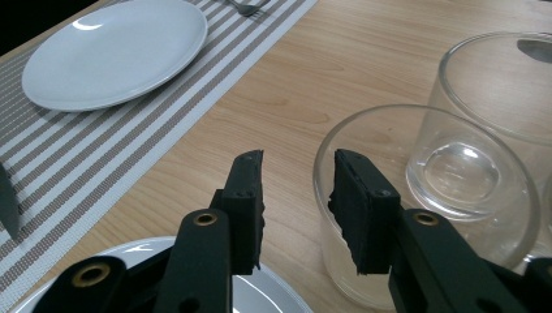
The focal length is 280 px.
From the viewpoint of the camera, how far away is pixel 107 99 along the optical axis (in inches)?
10.11

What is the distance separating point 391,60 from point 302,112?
0.344 ft

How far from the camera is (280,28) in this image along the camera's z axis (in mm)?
321

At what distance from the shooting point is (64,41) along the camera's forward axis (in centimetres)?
33.8

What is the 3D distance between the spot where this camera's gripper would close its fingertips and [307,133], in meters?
0.118

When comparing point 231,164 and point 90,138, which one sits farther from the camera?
point 90,138

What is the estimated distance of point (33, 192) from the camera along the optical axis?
0.225 meters

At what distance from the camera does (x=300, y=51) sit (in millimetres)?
291

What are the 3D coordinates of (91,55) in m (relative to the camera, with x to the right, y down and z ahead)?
(-0.214, -0.118, 0.328)

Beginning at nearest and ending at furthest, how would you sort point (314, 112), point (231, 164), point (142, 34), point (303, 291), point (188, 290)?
point (188, 290) → point (303, 291) → point (231, 164) → point (314, 112) → point (142, 34)

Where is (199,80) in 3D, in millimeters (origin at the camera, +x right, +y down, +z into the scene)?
(-75, -76, 282)

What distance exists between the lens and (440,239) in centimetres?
6.1

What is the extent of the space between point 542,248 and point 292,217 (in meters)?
0.137

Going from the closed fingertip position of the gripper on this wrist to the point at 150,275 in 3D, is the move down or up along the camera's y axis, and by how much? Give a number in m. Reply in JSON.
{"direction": "down", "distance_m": 0.021}

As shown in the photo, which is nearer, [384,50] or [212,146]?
[212,146]

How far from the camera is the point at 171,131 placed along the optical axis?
0.246m

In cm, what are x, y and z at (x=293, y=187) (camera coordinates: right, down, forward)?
(1.3, 2.2, 20.0)

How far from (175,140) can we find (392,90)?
0.626 feet

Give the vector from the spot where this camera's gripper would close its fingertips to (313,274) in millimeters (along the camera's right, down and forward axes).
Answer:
(13, 62, 52)

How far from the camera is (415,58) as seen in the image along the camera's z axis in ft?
0.867

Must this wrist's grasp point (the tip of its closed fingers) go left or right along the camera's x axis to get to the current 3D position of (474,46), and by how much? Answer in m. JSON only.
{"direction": "right", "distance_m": 0.091}

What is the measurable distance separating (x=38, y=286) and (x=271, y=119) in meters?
0.197

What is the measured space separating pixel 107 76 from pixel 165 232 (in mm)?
205

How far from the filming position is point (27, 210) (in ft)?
0.704

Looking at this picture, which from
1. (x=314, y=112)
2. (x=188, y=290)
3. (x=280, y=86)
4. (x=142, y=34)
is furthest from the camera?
(x=142, y=34)

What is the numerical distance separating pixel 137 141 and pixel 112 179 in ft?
0.127

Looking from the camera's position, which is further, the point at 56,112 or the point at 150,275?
the point at 56,112
